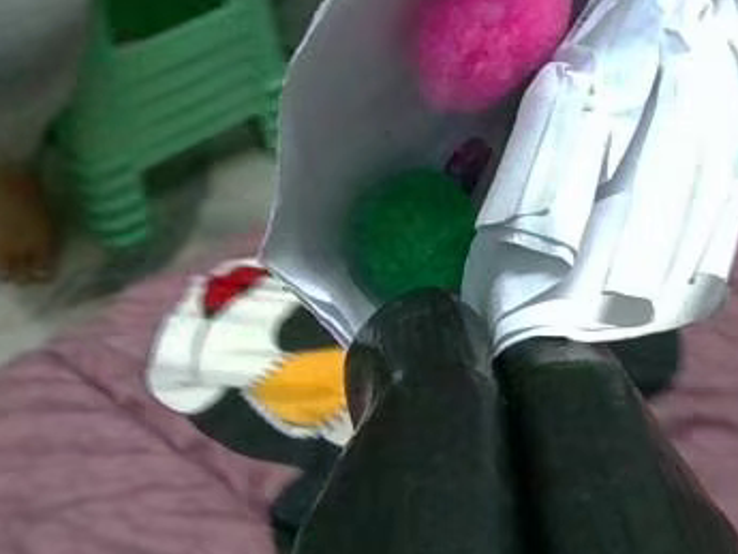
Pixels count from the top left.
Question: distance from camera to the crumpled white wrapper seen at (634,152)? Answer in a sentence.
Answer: From where the picture was taken, the crumpled white wrapper seen at (634,152) is about 9.8 cm away.

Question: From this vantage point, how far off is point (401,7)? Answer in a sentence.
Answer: Seen from the camera, point (401,7) lies at a depth of 9.6 cm.

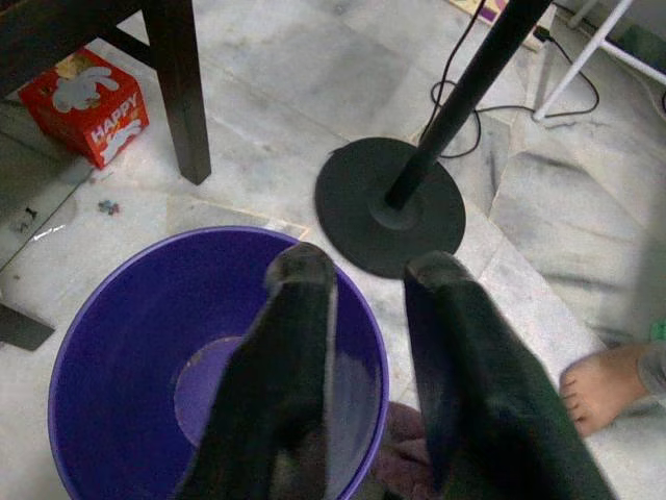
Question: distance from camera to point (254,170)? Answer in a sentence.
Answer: From where the picture was taken, point (254,170) is about 76.5 cm away.

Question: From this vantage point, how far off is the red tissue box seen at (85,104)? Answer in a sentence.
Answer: Seen from the camera, the red tissue box seen at (85,104) lies at a depth of 63.3 cm.

